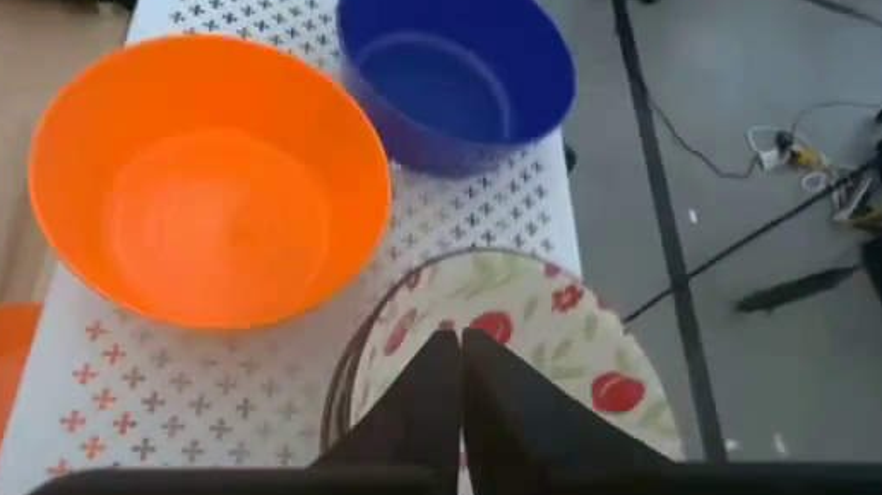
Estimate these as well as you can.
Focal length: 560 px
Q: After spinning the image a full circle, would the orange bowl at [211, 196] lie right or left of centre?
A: left
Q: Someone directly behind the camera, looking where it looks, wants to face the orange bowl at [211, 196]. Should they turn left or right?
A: left
